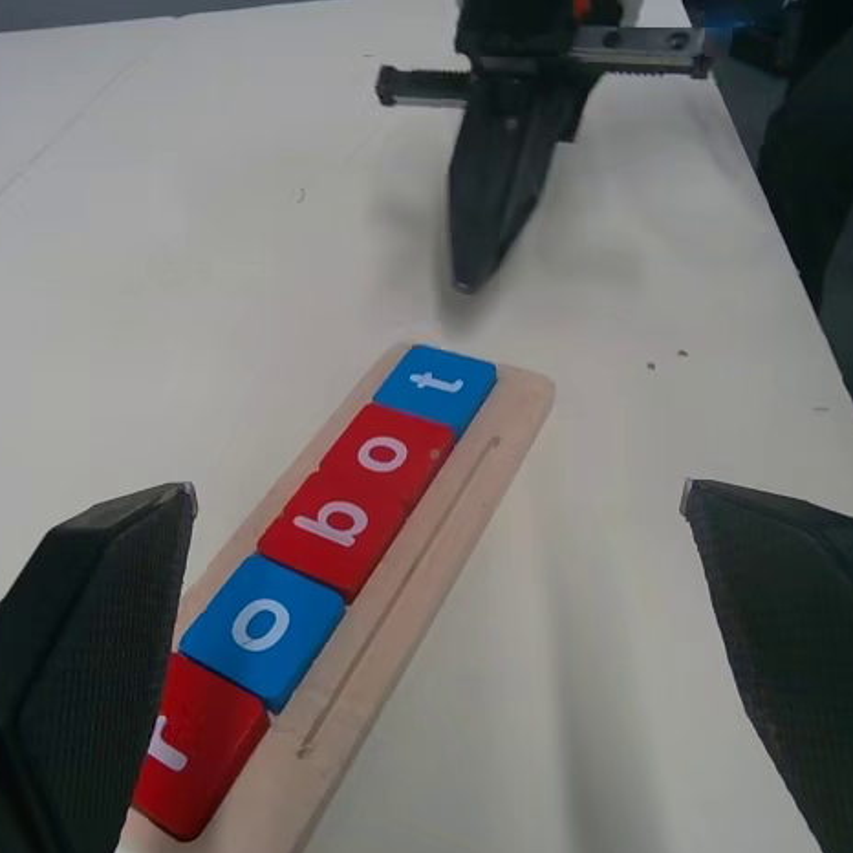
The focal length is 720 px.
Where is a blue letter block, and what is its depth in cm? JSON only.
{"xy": [269, 619], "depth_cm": 19.0}
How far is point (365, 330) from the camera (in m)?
0.287
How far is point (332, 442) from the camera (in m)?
0.245
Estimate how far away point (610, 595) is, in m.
0.197
